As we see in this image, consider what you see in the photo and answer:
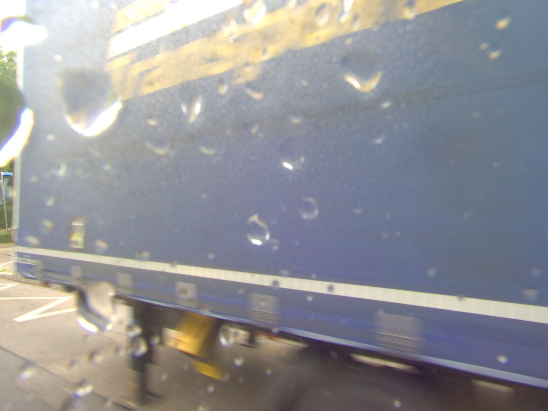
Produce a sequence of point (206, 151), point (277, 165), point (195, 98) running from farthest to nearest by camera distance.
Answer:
point (195, 98) → point (206, 151) → point (277, 165)

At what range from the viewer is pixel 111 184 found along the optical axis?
7.47 ft

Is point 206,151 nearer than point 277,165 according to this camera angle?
No

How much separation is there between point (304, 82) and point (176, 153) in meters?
0.93

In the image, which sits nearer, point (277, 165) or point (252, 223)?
point (277, 165)

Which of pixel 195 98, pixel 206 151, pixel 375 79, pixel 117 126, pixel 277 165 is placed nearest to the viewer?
pixel 375 79

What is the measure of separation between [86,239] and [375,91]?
217 cm

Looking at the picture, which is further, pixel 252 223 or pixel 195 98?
pixel 195 98

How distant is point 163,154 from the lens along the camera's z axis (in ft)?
6.63

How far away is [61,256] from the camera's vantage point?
2.50m

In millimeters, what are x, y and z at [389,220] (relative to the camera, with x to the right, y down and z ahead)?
(438, 53, 1251)

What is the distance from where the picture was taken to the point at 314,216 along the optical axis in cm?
129

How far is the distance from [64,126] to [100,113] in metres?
0.44

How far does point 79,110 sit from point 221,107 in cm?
148

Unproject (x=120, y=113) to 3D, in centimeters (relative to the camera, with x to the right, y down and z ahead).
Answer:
(-100, -58, 224)

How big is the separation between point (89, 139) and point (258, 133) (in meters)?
1.54

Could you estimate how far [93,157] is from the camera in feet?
7.94

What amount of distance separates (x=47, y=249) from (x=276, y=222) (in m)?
2.23

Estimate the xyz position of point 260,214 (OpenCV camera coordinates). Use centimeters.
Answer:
(-6, 4, 164)

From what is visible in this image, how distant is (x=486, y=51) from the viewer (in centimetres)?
99

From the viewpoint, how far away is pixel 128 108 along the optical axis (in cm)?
221

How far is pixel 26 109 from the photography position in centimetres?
304

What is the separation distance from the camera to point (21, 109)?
3.04 m
